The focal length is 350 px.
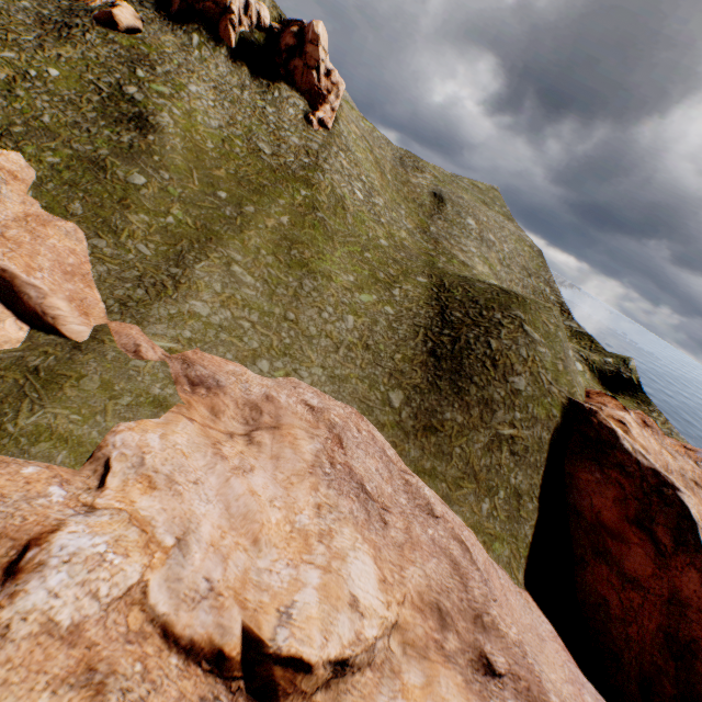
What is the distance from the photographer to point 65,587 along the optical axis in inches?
441

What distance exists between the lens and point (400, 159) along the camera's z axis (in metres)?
65.6

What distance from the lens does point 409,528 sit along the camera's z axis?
63.7 ft

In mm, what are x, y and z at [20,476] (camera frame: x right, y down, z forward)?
(-13176, 5004, 13984)

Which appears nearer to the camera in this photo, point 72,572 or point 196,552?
point 72,572

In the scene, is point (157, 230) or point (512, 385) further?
point (512, 385)

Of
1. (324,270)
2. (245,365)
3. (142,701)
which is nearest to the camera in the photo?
(142,701)

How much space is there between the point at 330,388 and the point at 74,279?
17082 mm

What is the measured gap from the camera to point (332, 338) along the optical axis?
91.1 ft

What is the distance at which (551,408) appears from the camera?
2977cm

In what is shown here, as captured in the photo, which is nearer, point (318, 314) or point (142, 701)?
point (142, 701)

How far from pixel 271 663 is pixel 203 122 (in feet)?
142

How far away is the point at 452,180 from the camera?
242ft

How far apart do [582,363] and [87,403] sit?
49669 mm

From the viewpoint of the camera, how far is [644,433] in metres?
31.1

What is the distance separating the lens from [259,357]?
23.7 meters

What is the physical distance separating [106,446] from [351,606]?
1324cm

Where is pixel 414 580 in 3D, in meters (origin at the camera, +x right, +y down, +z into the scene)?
(3.14, 11.46, 17.50)

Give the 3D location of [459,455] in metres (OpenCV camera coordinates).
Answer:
(7.85, 7.61, 25.52)

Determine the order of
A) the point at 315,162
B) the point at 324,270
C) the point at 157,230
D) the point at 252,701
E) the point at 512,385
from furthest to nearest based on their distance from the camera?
the point at 315,162, the point at 324,270, the point at 512,385, the point at 157,230, the point at 252,701

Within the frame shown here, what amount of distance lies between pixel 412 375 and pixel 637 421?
866 inches

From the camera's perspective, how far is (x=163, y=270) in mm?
24266

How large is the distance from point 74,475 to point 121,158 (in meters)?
26.0
